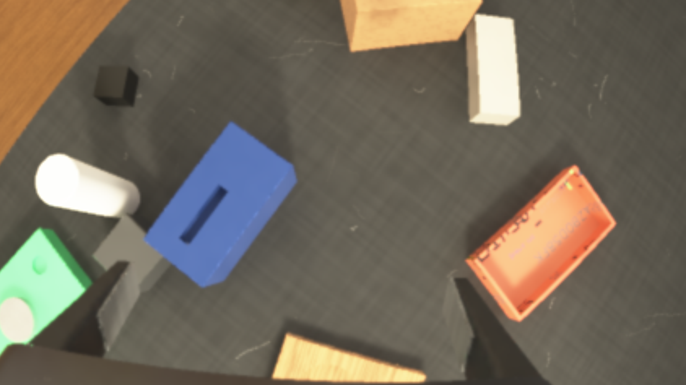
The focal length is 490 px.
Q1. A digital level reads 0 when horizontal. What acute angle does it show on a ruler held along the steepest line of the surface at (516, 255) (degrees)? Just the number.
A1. 0

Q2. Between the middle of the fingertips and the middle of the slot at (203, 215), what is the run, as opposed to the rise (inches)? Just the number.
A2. 2

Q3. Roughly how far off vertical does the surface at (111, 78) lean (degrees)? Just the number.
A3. 90

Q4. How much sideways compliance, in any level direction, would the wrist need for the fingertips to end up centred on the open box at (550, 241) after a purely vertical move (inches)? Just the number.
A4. 6

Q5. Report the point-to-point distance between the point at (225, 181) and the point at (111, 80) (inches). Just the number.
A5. 5

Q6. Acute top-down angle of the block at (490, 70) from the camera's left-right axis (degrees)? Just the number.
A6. 87

